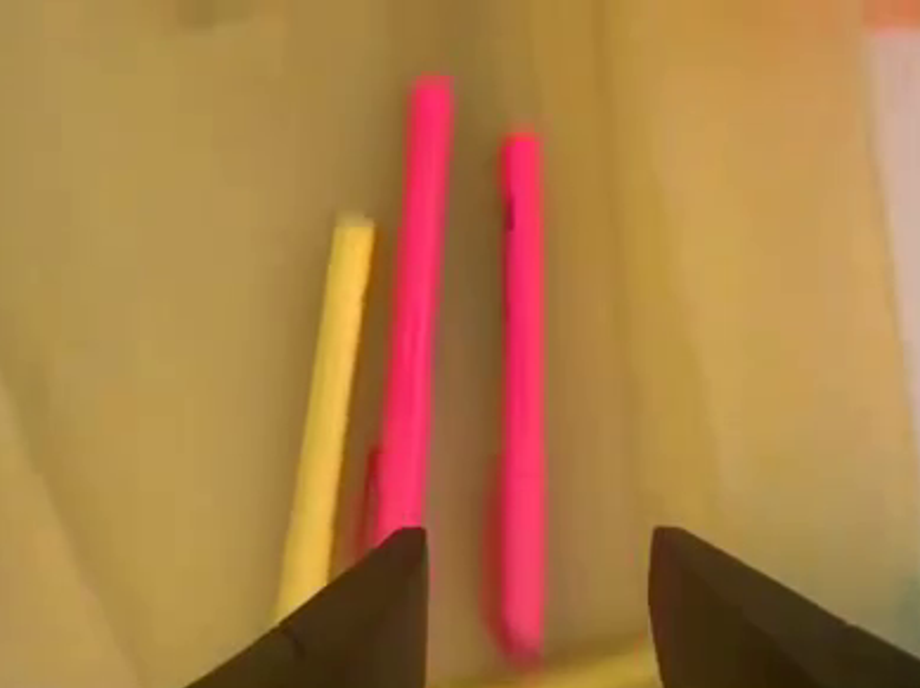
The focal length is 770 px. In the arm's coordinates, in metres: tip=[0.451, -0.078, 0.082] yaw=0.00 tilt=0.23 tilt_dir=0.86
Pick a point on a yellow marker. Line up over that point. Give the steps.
Yellow marker: at (313, 521)
Where the gripper would land: (460, 437)
Gap right in the image ≈ -0.037 m
Gap up in the image ≈ -0.018 m
Image right, in the arm's axes = (cos(yaw), sin(yaw)) = (cos(0.00), sin(0.00)) = (1.000, 0.000)
Image up, in the arm's axes = (-sin(yaw), cos(yaw)) = (0.000, 1.000)
Move = gap right × image right + gap up × image up = -0.037 × (1.000, 0.000) + (-0.018) × (0.000, 1.000) = (-0.037, -0.018) m
Target = tip + move = (0.451, -0.078) + (-0.037, -0.018) = (0.414, -0.096) m
Distance to move = √((-0.037)² + (-0.018)²) = 0.041 m
Lined up already (within 0.02 m)? 0.041 ≥ 0.02, so no
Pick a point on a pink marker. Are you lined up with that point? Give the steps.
Pink marker: at (521, 457)
Where the gripper would land: (460, 437)
Gap right in the image ≈ 0.014 m
Gap up in the image ≈ -0.004 m
Image right, in the arm's axes = (cos(yaw), sin(yaw)) = (cos(0.00), sin(0.00)) = (1.000, 0.000)
Image up, in the arm's axes = (-sin(yaw), cos(yaw)) = (0.000, 1.000)
Move = gap right × image right + gap up × image up = 0.014 × (1.000, 0.000) + (-0.004) × (0.000, 1.000) = (0.014, -0.004) m
Target = tip + move = (0.451, -0.078) + (0.014, -0.004) = (0.465, -0.082) m
Distance to move = √(0.014² + (-0.004)²) = 0.015 m
Lined up (within 0.02 m)? 0.015 < 0.02, so yes
